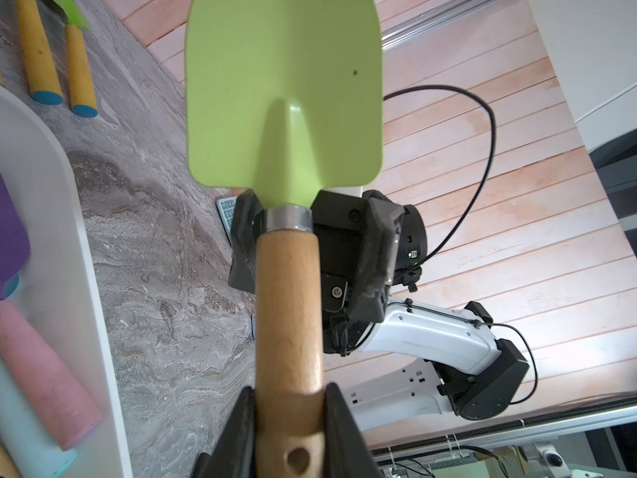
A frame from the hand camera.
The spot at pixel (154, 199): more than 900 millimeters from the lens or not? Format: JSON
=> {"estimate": false}
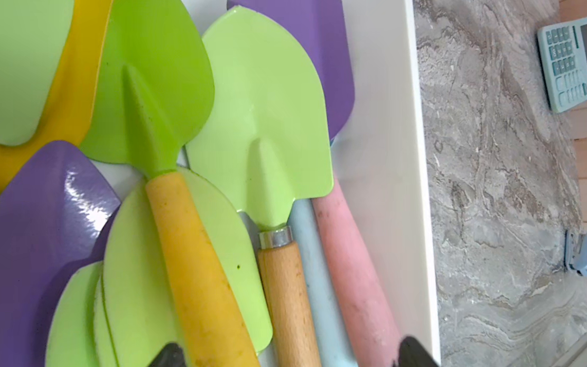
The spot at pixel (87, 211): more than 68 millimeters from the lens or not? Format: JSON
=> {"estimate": true}
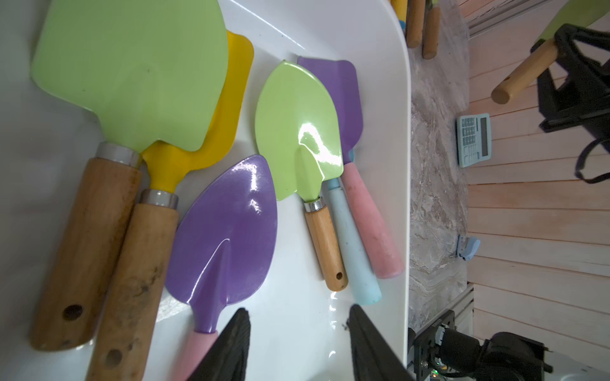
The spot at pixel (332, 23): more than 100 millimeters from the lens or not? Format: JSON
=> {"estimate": true}
